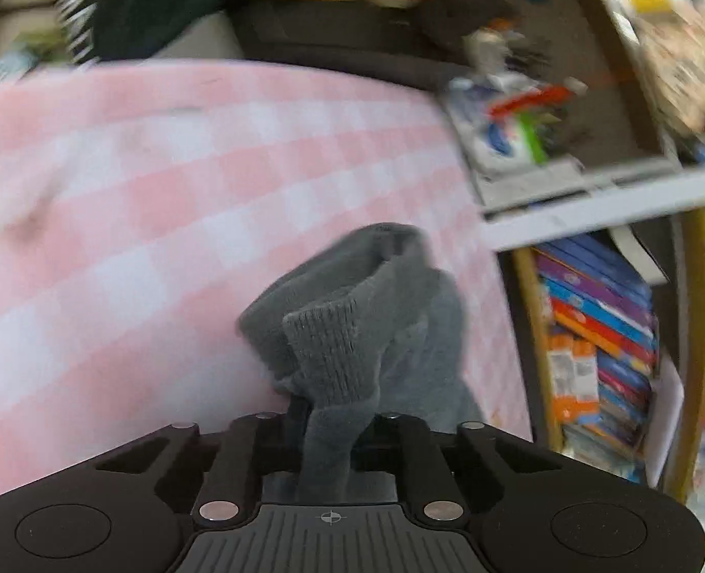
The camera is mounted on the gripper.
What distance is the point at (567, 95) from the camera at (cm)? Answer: about 38.8 centimetres
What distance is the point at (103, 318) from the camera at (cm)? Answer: about 10.8 centimetres
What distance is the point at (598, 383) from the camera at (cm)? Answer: about 55.9 centimetres
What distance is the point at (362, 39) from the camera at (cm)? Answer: about 25.6 centimetres
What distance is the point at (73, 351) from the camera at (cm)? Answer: about 9.7 centimetres
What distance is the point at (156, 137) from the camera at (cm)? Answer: about 13.5 centimetres
